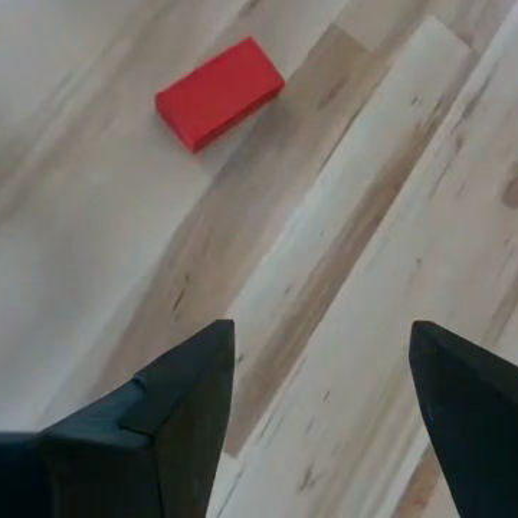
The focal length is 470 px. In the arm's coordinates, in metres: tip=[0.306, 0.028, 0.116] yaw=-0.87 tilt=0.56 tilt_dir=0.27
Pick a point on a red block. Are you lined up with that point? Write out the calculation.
Red block: pixel (235, 84)
Spot straight below the gripper: (243, 341)
Gap right in the image ~ -0.008 m
Gap up in the image ~ 0.130 m
Image right, in the arm's axes = (cos(yaw), sin(yaw)) = (cos(-0.87), sin(-0.87)) = (0.645, -0.764)
Image up, in the arm's axes = (-sin(yaw), cos(yaw)) = (0.764, 0.645)
Move = gap right * image right + gap up * image up = -0.008 * (0.645, -0.764) + 0.130 * (0.764, 0.645) = (0.094, 0.090) m
Target = tip + move = (0.306, 0.028) + (0.094, 0.090) = (0.400, 0.118) m
Distance to move = sqrt(0.094**2 + 0.090**2) = 0.130 m
Lined up (within 0.02 m)? 0.130 >= 0.02, so no
